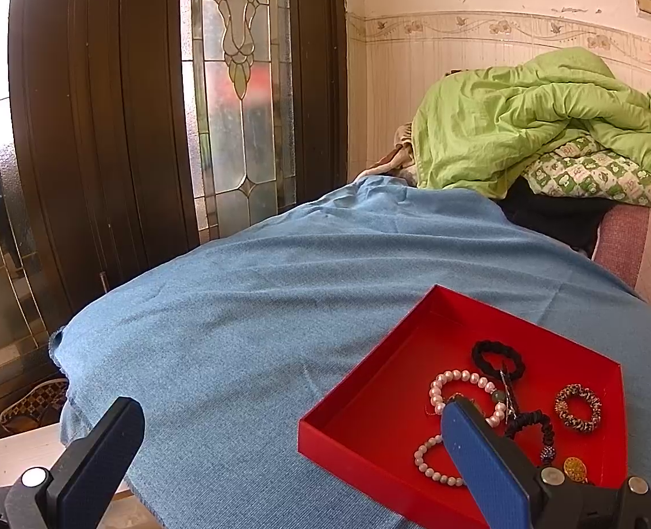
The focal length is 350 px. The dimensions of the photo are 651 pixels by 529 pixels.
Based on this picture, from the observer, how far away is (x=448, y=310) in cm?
37.3

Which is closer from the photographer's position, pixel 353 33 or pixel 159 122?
pixel 159 122

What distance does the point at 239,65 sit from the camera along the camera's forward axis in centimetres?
84.6

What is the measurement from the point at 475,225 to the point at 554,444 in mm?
431

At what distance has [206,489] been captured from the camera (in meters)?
0.20

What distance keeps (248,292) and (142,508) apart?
0.819ft

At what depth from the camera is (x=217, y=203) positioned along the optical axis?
945 millimetres

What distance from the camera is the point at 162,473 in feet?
0.67

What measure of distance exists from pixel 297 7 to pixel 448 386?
3.669 feet

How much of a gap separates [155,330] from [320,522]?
0.830 feet

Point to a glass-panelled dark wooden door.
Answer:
[96, 115]

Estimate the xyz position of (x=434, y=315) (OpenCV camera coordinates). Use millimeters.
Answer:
(122, 55, 377)

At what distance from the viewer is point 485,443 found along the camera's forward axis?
7.9 centimetres

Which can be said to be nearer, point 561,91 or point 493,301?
point 493,301

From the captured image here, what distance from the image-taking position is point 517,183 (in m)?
0.70

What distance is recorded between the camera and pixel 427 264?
475mm

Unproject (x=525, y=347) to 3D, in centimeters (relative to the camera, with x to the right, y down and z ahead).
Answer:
(21.5, 8.2, 32.6)
